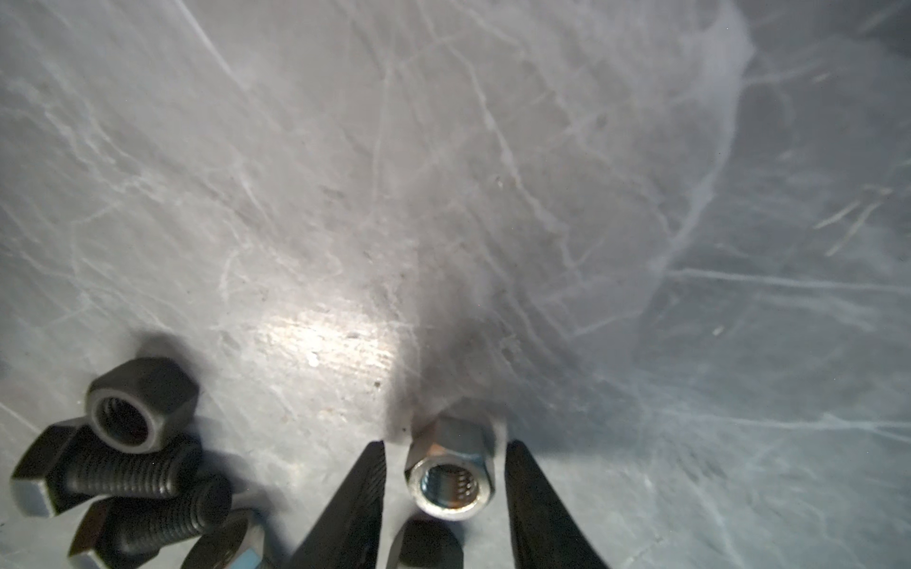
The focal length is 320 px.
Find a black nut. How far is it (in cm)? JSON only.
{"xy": [140, 407], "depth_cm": 9.1}
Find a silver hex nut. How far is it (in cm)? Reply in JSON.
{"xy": [451, 480], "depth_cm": 9.7}
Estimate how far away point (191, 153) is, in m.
0.08
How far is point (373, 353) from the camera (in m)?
0.09
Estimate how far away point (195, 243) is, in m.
0.09
